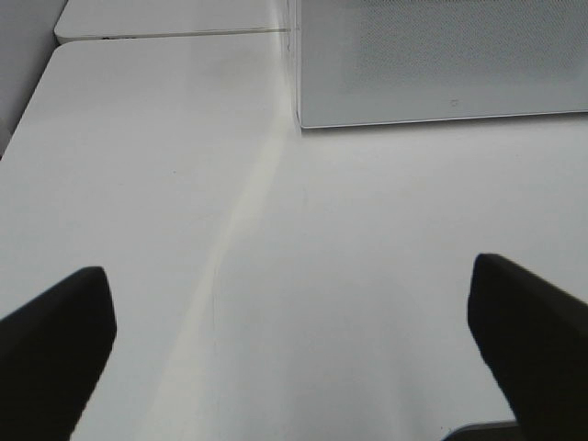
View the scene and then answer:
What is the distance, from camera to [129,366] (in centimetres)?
36.5

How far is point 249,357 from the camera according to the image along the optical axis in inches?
14.43

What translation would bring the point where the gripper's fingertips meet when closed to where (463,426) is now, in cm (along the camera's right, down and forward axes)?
(12.4, 13.2, 21.0)

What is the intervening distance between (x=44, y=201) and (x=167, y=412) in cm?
27.1

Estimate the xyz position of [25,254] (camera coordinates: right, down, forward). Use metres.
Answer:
(-0.257, 0.051, 0.440)

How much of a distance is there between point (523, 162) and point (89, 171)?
482mm

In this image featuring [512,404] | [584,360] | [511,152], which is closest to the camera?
[584,360]

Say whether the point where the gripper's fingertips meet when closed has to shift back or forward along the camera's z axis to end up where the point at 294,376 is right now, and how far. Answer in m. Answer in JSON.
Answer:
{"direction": "forward", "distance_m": 0.235}

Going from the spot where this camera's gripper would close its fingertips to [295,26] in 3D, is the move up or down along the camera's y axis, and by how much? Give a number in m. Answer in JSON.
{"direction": "up", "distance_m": 0.205}

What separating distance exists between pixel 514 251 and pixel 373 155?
0.577 ft

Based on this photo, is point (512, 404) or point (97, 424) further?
point (97, 424)

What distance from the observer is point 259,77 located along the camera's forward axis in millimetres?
625

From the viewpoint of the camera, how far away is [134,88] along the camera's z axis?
615 millimetres

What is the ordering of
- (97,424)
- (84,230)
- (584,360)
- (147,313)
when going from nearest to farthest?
(584,360)
(97,424)
(147,313)
(84,230)

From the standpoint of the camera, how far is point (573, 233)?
43.9 centimetres

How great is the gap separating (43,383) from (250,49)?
0.64m

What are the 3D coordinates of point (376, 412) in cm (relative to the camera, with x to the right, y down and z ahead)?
(6.2, 15.6, 33.8)

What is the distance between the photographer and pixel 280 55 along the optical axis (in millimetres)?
660

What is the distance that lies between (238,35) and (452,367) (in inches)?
21.86

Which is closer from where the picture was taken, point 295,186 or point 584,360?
point 584,360

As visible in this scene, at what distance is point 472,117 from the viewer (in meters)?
0.54

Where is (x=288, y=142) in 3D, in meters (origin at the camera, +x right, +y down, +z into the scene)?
(-0.004, -0.068, 0.536)

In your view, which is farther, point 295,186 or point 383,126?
point 383,126

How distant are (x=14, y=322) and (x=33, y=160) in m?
0.51

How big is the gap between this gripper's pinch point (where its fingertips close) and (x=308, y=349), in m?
0.27

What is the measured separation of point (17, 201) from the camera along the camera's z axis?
485 millimetres

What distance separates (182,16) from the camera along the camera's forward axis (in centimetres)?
74.3
